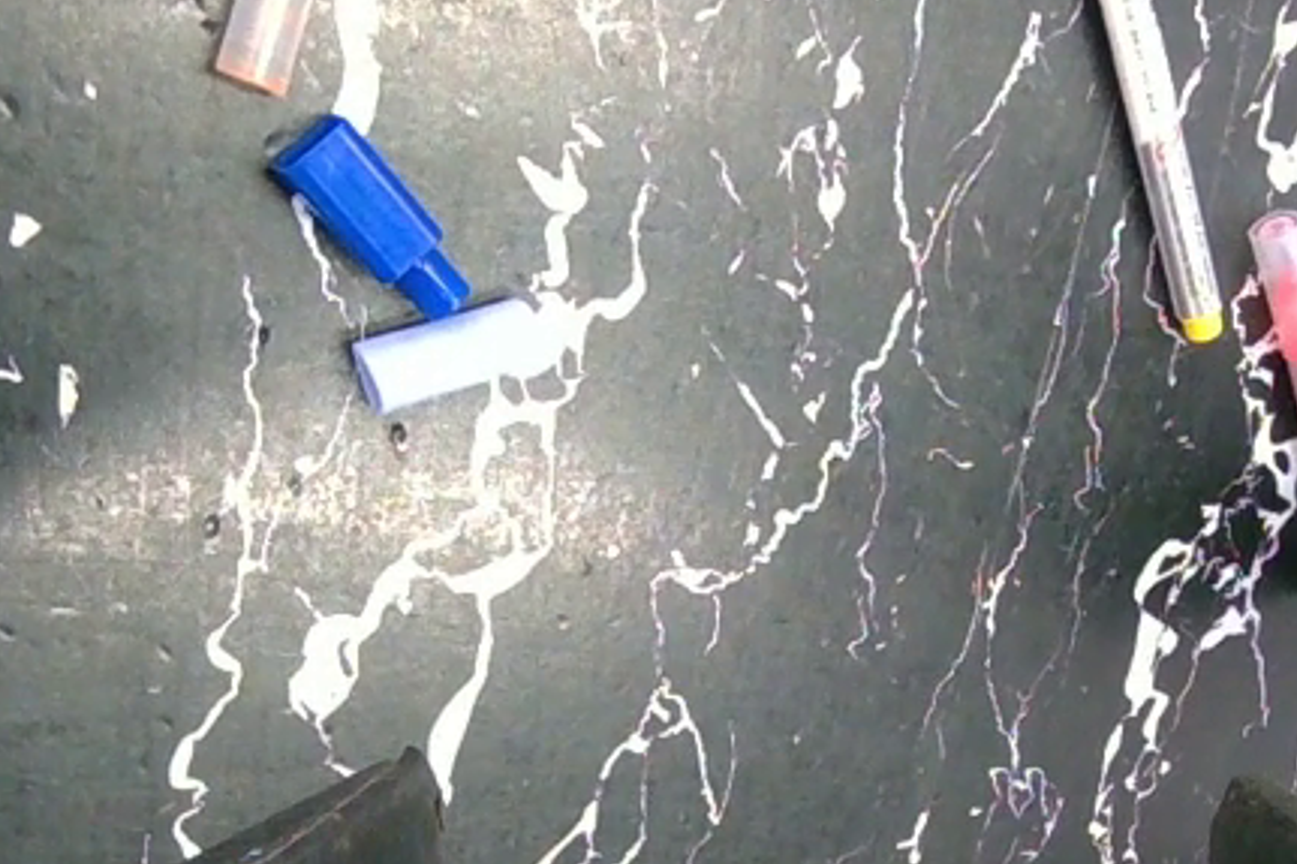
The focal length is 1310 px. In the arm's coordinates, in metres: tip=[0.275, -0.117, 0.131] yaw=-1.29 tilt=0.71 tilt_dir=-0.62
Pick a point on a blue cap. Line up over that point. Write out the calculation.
Blue cap: pixel (371, 209)
Spot straight below the gripper: (465, 489)
Error right in the picture ~ -0.013 m
Error up in the picture ~ 0.052 m
Picture right, in the arm's axes = (cos(yaw), sin(yaw)) = (cos(-1.29), sin(-1.29)) = (0.277, -0.961)
Picture up, in the arm's axes = (-sin(yaw), cos(yaw)) = (0.961, 0.277)
Move = error right * picture right + error up * picture up = -0.013 * (0.277, -0.961) + 0.052 * (0.961, 0.277) = (0.046, 0.027) m
New position = tip + move = (0.275, -0.117) + (0.046, 0.027) = (0.321, -0.090) m
Length of the move = sqrt(0.046**2 + 0.027**2) = 0.053 m
Lined up before the move (within 0.02 m)? 0.053 >= 0.02, so no
